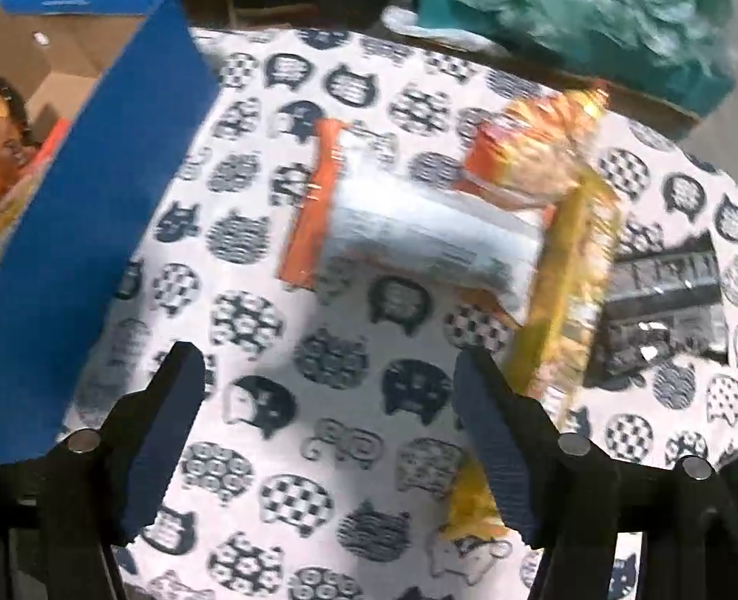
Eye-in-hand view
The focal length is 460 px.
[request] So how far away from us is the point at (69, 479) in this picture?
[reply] I'd say 0.062 m.
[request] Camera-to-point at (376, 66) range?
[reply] Around 0.294 m.
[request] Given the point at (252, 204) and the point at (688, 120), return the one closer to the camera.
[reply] The closer one is the point at (252, 204).
